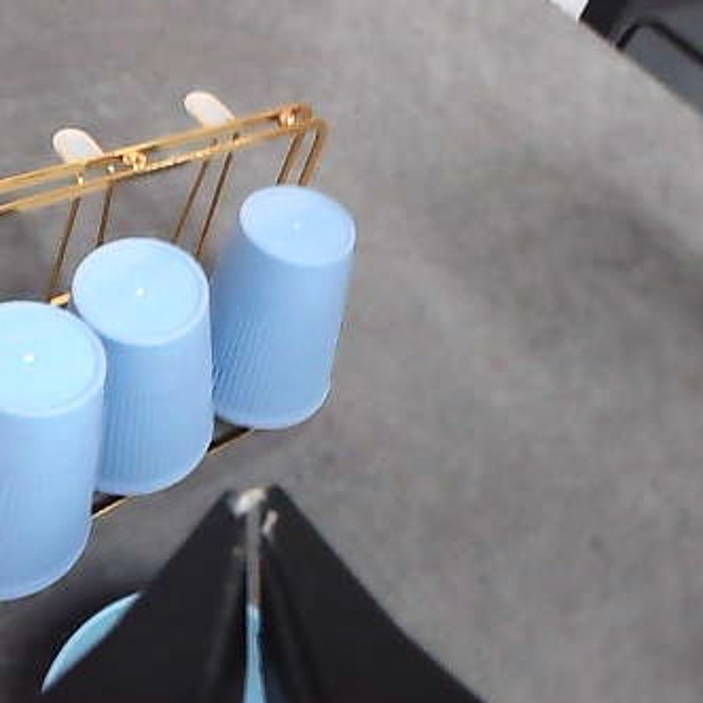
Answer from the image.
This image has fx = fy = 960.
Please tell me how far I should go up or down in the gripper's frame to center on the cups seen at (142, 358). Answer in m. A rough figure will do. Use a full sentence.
The gripper's vertical error to the cups seen at (142, 358), expressed in its own frame, is 0.09 metres down.
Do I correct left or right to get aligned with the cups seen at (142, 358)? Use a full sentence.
Relative to the gripper, the cups seen at (142, 358) is on the left.
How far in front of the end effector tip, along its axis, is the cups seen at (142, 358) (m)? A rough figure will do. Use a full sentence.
The approach depth from the fingertips to the cups seen at (142, 358) is about 0.25 metres.
